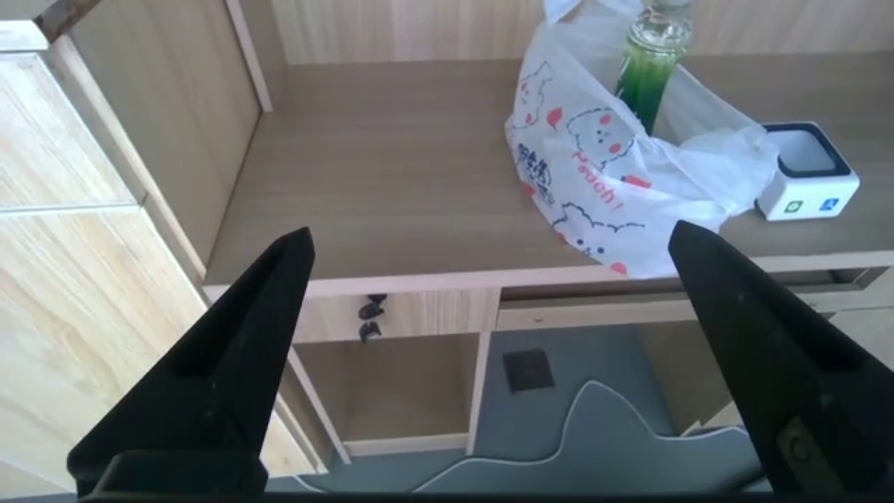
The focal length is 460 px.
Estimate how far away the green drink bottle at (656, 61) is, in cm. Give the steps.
Real size ≈ 5.5 cm
Opposite edges: (627, 49), (673, 68)
Size in the image = √((673 − 627)² + (68 − 49)²) = 50 px
Depth = focal length × real size ÷ size in the image = 460 × 5.5 ÷ 50 = 50.6 cm
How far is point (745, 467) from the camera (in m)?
1.048
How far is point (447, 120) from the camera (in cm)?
64.1
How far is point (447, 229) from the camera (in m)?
0.523
